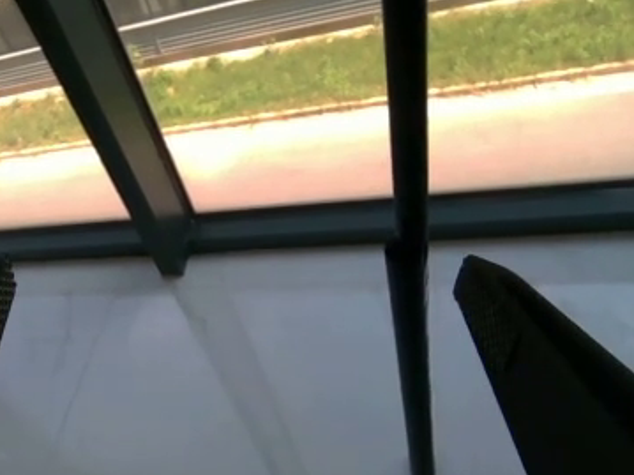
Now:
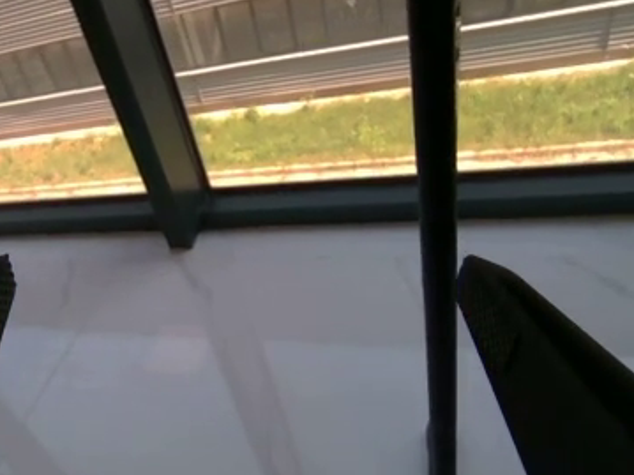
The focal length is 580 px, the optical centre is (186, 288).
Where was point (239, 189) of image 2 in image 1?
[224, 214]
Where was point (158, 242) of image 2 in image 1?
[149, 268]
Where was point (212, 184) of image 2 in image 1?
[196, 209]
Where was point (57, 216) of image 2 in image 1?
[49, 243]
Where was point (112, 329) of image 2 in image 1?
[116, 362]
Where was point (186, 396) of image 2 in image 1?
[193, 428]
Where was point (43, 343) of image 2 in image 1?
[52, 378]
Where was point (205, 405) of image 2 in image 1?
[211, 436]
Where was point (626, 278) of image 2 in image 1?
[577, 297]
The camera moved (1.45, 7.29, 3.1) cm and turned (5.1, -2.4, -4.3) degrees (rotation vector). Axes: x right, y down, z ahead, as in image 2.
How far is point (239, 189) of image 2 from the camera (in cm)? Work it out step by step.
Match in image 1: (224, 214)
Lens distortion: small
Without the rotation = (224, 214) rotated by (-5.1, 2.4, 4.3) degrees = (252, 270)
Shift in y = 270 − 189 = 81 px
Pixels from centre = 270 − 288 = -18 px
Depth = (focal length × move down − pixels from centre × move ahead) / shift = (580 × 7.29 − (-18) × 3.1) / 81 = (4228.2 − (-55.8)) / 81 = 4284 / 81 = 52.9 cm
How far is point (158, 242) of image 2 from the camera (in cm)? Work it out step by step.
Match in image 1: (149, 268)
Lens distortion: small
Without the rotation = (149, 268) rotated by (-5.1, 2.4, 4.3) degrees = (173, 318)
Shift in y = 318 − 242 = 76 px
Pixels from centre = 318 − 288 = 30 px
Depth = (focal length × move down − pixels from centre × move ahead) / shift = (580 × 7.29 − 30 × 3.1) / 76 = (4228.2 − 93) / 76 = 4135.2 / 76 = 54.4 cm
